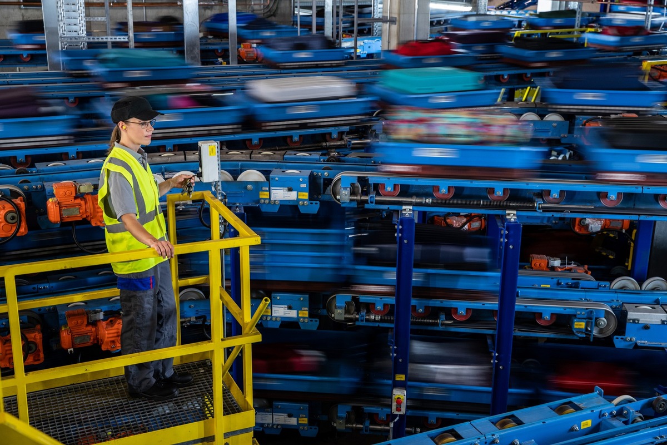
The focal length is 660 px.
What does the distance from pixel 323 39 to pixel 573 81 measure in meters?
5.49

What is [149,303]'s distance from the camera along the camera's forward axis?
3.64m

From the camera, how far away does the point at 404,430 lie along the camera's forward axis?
208 inches

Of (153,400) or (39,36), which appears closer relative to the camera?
(153,400)

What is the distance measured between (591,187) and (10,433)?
4.03m

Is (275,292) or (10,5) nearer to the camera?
(275,292)

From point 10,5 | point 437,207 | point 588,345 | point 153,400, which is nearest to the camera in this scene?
point 153,400

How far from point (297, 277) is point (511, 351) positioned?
73.1 inches

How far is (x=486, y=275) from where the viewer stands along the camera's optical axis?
17.5ft

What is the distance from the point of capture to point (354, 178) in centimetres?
506

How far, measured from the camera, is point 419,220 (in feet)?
23.0

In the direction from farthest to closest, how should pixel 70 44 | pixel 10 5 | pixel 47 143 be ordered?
pixel 10 5
pixel 70 44
pixel 47 143

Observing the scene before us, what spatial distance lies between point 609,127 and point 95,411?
4.14m

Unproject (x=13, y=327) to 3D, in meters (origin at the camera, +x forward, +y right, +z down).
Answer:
(3.02, -1.47, 0.48)

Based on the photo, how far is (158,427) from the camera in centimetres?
351

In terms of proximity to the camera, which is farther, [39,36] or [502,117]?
[39,36]

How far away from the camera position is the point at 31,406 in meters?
3.65

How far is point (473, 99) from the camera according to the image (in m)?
6.41

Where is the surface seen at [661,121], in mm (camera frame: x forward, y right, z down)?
(5418, 2699, -831)

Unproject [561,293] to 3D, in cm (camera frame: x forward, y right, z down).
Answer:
(532, 184, 58)

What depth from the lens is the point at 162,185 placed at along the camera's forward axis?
4.03 meters

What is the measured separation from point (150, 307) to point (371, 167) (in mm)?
2573

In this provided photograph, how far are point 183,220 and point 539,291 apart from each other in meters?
3.06
